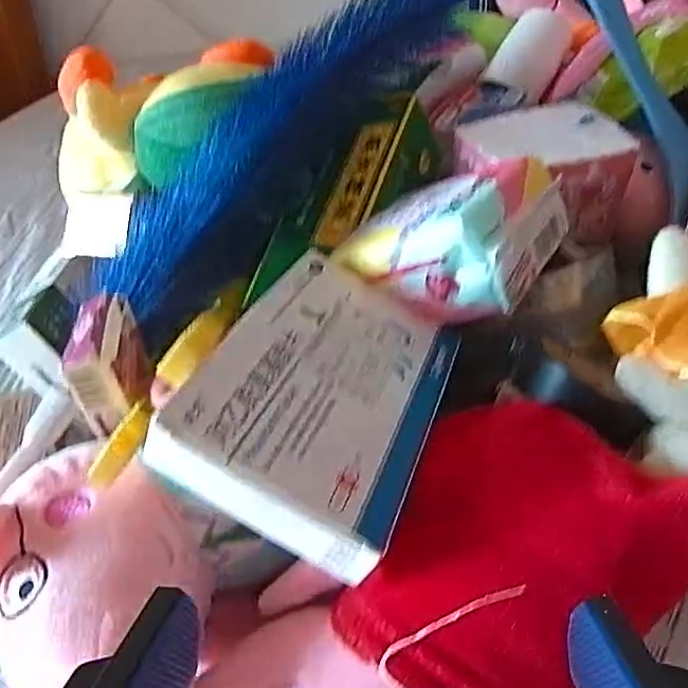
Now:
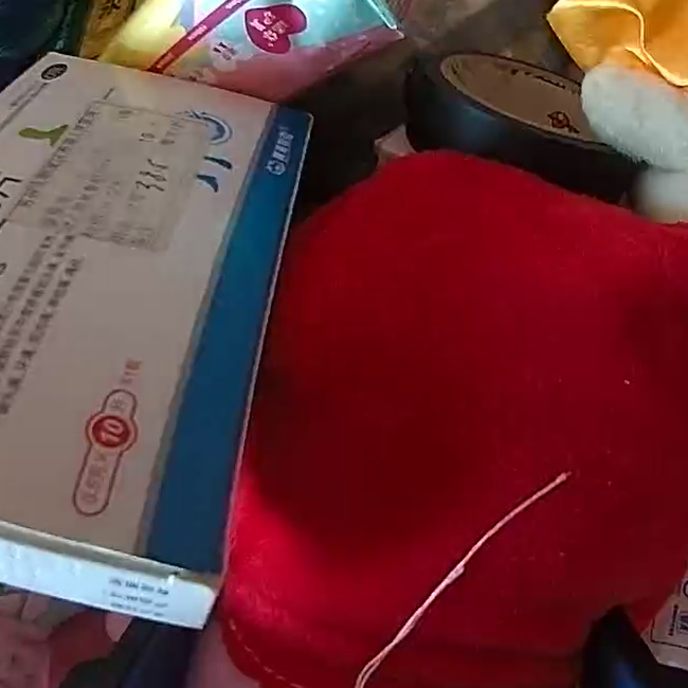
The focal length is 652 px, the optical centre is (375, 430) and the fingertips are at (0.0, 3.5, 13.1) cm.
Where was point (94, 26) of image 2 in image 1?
[329, 222]
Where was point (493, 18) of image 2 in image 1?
[568, 319]
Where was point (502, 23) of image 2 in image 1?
[572, 323]
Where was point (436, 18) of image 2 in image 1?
[544, 300]
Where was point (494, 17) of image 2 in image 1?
[569, 318]
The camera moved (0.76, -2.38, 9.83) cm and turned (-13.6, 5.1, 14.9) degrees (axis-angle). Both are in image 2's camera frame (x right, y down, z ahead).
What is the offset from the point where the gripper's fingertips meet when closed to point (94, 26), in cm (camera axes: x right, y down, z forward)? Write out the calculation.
Match in image 1: (329, 222)
Lens distortion: too large to triangulate
Depth by eye ≈ 16.0 cm
Right of the camera ≈ -8.7 cm
Down from the camera ≈ -12.6 cm
From the fingertips = (right, down, depth) − fingertips = (-8.7, -12.6, 16.0) − (0.0, 3.5, 13.1) = (-8.7, -16.1, 2.9) cm
Would closing now pinch that exact spot? no
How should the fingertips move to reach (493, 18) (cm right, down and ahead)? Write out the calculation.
Match in image 1: (568, 319)
Lens distortion: too large to triangulate
Depth by eye ≈ 15.5 cm
Right of the camera ≈ 3.3 cm
Down from the camera ≈ -11.6 cm
From the fingertips = (right, down, depth) − fingertips = (3.3, -11.6, 15.5) − (0.0, 3.5, 13.1) = (3.3, -15.1, 2.4) cm
Would closing now pinch that exact spot? no
